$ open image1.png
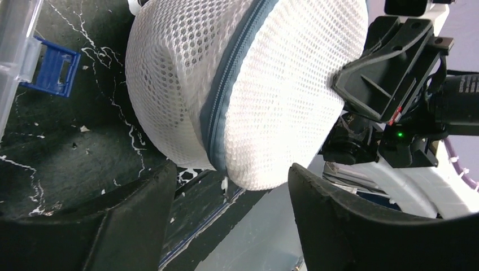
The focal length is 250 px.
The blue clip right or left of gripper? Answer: Left.
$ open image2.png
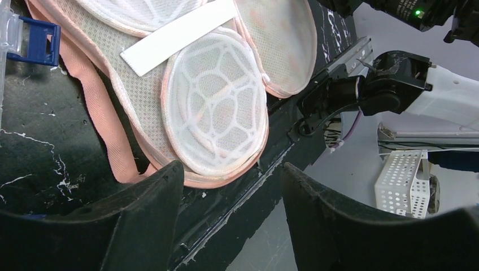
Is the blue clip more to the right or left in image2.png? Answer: Left.
